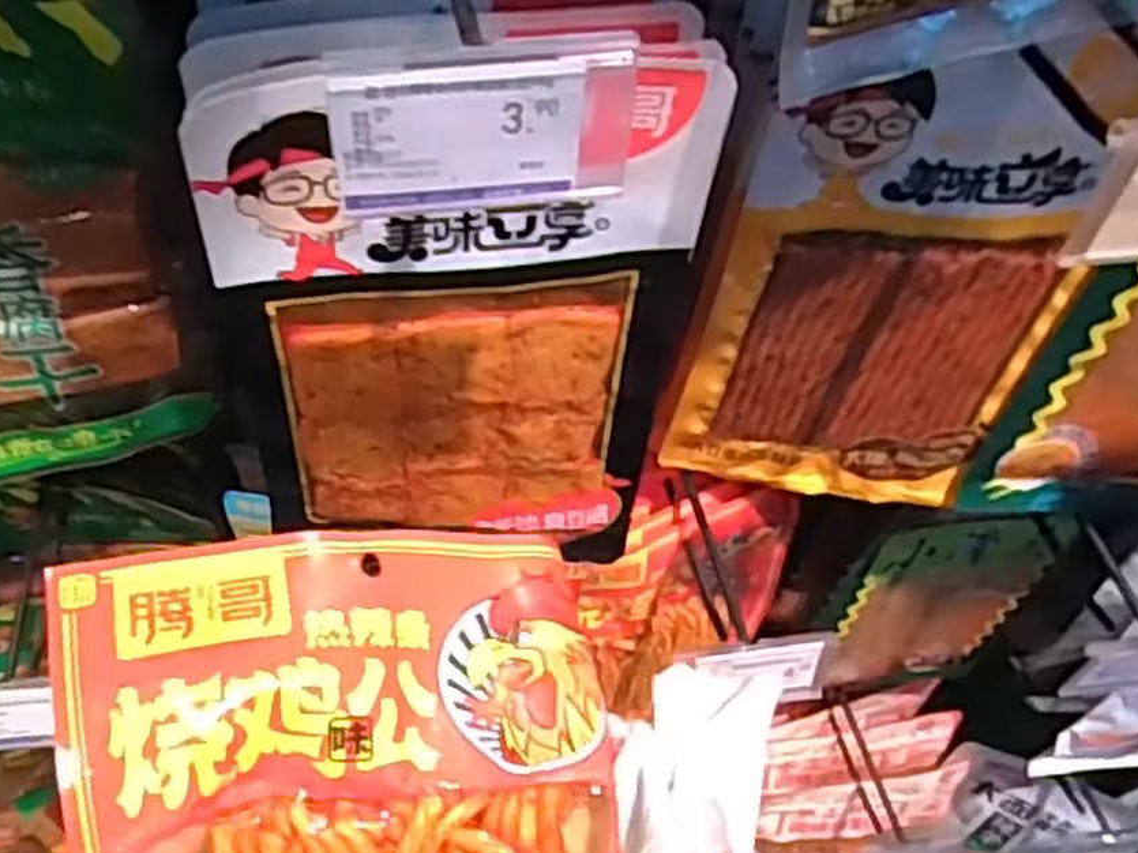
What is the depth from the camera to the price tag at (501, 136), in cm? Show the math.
Edge pixels: (329, 134), (634, 105)
True span parallel to the image plane ≈ 8.1 cm
Span in pixels = √((634 − 329)² + (134 − 105)²) = 306 px
Focal length ≈ 1020 px
Depth = focal length × true span ÷ span in pixels = 1020 × 8.1 ÷ 306 = 27.0 cm
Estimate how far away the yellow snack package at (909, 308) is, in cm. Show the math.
Edge pixels: (992, 55), (992, 512)
True span parallel to the image plane ≈ 21.5 cm
Span in pixels = 512 − 55 = 457 px
Depth = focal length × true span ÷ span in pixels = 1020 × 21.5 ÷ 457 = 48.0 cm
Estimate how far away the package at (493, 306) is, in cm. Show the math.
Edge pixels: (180, 147), (723, 147)
True span parallel to the image plane ≈ 21.8 cm
Span in pixels = 723 − 180 = 543 px
Depth = focal length × true span ÷ span in pixels = 1020 × 21.8 ÷ 543 = 41.0 cm
